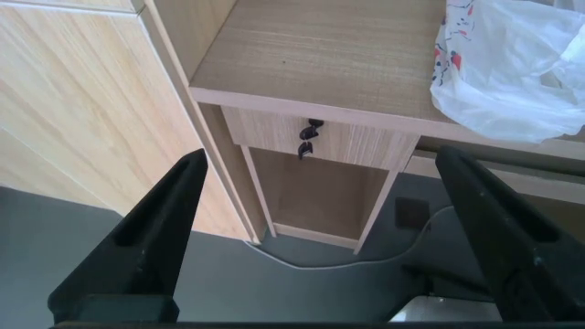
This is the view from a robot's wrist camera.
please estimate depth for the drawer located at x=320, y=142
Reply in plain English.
The drawer located at x=320, y=142 sits 46.8 cm from the camera.
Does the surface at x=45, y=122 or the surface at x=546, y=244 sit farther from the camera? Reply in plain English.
Checking the surface at x=45, y=122 against the surface at x=546, y=244, the farther from the camera turns out to be the surface at x=45, y=122.
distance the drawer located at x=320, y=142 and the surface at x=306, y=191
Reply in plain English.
Measured point to point, the drawer located at x=320, y=142 and the surface at x=306, y=191 are 50.8 cm apart.
